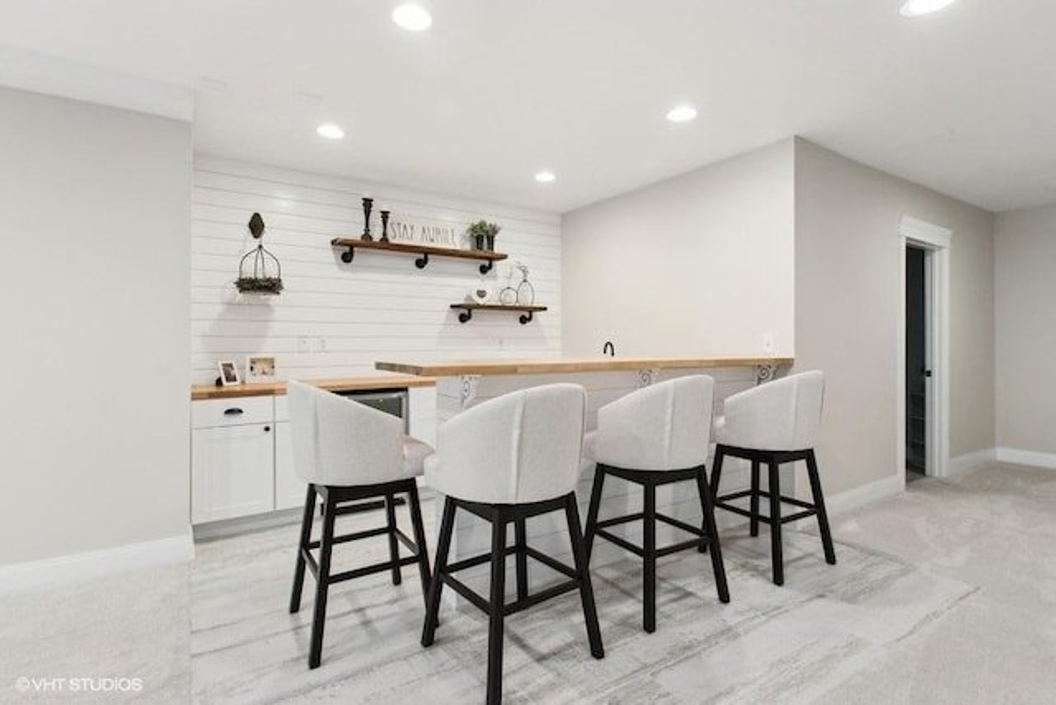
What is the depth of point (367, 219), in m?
4.320
